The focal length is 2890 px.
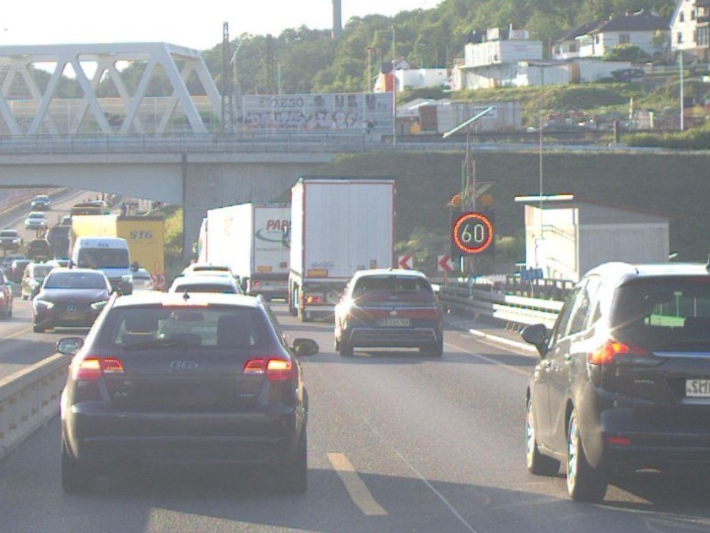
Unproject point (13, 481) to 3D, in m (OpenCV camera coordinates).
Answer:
(-2.50, 1.57, 21.13)

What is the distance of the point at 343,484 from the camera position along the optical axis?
835 inches

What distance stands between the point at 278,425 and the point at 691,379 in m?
2.68

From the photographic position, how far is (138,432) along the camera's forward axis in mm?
18844

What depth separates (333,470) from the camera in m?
22.8

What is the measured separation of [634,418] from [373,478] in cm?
360

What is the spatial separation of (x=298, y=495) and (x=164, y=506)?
4.18 ft

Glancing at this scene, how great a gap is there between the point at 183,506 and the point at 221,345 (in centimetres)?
108

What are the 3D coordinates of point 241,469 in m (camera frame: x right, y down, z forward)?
(-0.74, 1.31, 18.83)

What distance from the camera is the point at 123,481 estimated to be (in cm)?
1963

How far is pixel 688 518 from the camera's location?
18.6 m

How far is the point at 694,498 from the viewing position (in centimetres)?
2014

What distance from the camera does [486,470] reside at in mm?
22894

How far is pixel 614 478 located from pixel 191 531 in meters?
3.31

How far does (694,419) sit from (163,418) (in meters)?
3.42

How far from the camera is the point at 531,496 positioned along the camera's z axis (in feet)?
65.8

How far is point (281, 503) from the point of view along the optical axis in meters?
19.5

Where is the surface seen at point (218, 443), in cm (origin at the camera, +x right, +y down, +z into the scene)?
(-89, 114, 1881)
